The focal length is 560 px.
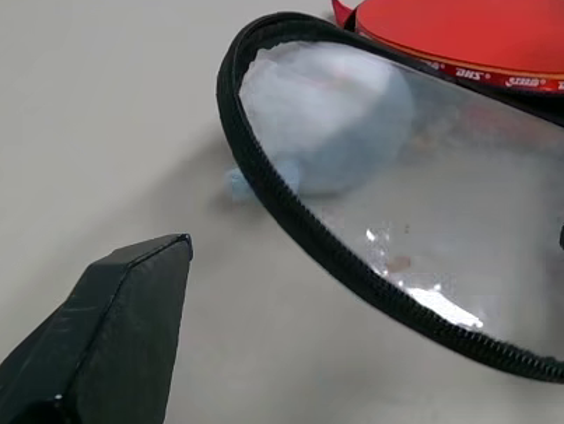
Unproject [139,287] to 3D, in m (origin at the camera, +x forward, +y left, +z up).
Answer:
(0.080, 0.020, -0.011)

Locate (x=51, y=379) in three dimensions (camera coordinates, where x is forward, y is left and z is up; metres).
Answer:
(0.063, 0.025, -0.018)

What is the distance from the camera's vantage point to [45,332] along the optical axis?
0.069 metres

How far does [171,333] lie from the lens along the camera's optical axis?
9.4 centimetres

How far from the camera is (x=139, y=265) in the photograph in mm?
82

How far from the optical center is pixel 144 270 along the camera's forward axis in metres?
0.083

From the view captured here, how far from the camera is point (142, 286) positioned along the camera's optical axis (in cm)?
8.1

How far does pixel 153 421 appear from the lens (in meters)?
0.083

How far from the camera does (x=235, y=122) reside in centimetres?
13.3

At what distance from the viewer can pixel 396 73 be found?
202 millimetres

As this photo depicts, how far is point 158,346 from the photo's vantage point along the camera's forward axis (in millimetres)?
86
